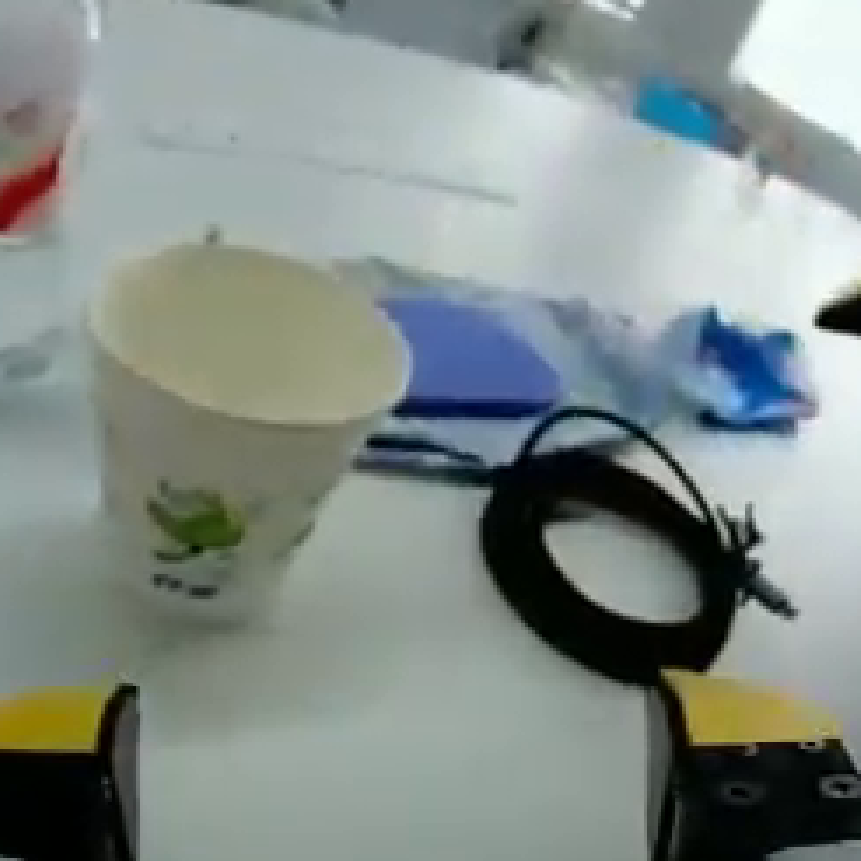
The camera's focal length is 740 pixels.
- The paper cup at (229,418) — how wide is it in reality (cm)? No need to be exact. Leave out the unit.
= 6
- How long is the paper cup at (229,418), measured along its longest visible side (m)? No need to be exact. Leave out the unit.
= 0.09
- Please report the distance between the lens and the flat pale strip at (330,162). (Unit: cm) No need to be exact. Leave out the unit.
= 51
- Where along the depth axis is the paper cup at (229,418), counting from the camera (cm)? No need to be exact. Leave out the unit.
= 14
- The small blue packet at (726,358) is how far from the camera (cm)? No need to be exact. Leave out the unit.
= 42
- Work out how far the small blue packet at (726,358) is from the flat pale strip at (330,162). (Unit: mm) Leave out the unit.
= 298
